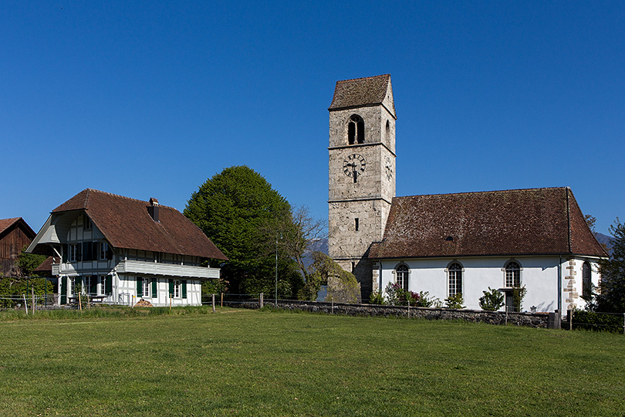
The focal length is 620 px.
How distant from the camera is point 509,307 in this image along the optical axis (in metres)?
37.1

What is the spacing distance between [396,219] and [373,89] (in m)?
9.78

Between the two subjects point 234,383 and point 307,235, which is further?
point 307,235

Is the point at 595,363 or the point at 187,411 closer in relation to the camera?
the point at 187,411

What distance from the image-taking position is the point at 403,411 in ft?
29.6

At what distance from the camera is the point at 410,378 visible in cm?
1168

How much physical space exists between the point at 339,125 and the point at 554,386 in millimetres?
35770

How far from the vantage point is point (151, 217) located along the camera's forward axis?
138ft

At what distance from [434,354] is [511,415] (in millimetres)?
6519

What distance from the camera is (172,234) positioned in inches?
1651

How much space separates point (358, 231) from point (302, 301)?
9.23m

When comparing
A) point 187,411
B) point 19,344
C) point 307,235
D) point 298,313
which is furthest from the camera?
point 307,235

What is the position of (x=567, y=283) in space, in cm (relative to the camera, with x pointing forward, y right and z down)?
(3603, 1486, 438)

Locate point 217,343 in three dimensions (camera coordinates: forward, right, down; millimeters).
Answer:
(16844, -2575, 3668)

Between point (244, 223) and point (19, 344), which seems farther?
point (244, 223)

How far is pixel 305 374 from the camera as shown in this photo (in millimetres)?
11781

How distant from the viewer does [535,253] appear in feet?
120

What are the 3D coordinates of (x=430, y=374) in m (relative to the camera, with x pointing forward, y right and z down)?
(12.16, 2.33, 3.27)

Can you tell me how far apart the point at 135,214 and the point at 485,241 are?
22722 millimetres

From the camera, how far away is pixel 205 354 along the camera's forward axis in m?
14.3

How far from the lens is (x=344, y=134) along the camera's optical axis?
45.5 m

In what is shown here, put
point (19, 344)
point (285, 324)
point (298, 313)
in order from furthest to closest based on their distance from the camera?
1. point (298, 313)
2. point (285, 324)
3. point (19, 344)

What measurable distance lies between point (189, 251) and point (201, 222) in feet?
30.1
